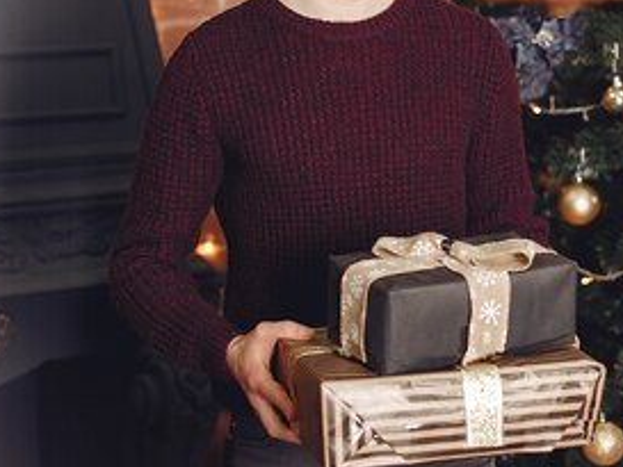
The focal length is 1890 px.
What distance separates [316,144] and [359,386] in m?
0.41

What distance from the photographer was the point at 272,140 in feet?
7.60

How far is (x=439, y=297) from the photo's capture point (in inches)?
80.2

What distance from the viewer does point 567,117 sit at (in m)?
3.51

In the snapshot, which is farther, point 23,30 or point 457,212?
point 23,30

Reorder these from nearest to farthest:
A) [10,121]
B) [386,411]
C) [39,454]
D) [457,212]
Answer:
[386,411], [457,212], [10,121], [39,454]

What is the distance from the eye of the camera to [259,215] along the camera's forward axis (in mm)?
2344

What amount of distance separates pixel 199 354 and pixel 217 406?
3.89 ft

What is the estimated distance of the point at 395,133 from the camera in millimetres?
2338

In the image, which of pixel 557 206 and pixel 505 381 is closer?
pixel 505 381

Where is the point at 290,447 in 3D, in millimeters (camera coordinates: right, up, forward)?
(-24, -259, 2299)

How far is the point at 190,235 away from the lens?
2348mm

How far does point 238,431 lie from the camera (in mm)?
2379

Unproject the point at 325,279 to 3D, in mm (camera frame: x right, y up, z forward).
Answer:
(17, -56, 2346)

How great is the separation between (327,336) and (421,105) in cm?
35

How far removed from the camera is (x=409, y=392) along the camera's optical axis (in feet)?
6.71

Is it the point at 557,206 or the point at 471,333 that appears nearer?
the point at 471,333

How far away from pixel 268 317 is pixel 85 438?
135cm

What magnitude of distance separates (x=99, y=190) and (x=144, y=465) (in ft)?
1.77

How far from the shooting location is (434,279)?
2050mm

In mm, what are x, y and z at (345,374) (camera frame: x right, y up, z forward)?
(37, -152, 2039)

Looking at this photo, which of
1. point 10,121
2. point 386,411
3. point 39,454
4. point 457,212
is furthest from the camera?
point 39,454

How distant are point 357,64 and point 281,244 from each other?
0.80 feet
